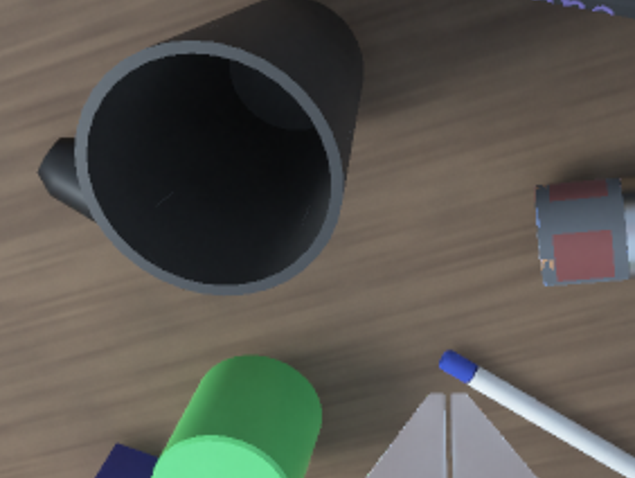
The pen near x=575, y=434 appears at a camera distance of 14.4 inches.
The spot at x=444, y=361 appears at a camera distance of 14.3 inches.
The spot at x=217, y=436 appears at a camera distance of 13.4 inches.
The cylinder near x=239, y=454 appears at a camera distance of 13.4 inches.
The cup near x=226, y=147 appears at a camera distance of 12.5 inches.
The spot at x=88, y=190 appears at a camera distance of 10.2 inches.
